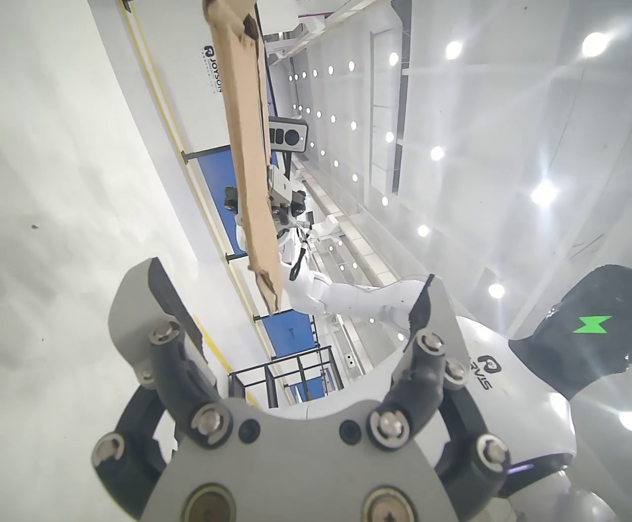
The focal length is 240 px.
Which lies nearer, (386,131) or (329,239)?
(386,131)

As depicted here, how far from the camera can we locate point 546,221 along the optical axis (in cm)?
290.8

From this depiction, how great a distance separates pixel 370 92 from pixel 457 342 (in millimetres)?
6397

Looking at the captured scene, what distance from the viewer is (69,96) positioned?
0.910ft

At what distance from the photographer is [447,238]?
175.07 inches

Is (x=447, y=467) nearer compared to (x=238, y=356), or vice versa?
(x=447, y=467)

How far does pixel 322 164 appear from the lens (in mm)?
7199

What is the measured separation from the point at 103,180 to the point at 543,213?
435.1cm

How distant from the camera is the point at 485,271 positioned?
3.92 metres

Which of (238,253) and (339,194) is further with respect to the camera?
(339,194)

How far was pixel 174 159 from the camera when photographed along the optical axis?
255.8cm

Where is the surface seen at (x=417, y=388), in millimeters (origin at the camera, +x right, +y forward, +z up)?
(34, 68, -36)

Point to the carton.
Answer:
[248,148]

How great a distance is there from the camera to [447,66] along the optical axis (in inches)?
135.38

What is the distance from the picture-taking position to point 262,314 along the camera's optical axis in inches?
178.08

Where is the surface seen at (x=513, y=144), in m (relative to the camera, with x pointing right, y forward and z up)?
(2.858, 2.991, 1.633)

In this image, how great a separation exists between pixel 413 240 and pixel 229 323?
430.4 centimetres

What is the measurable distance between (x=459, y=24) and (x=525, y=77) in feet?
4.27
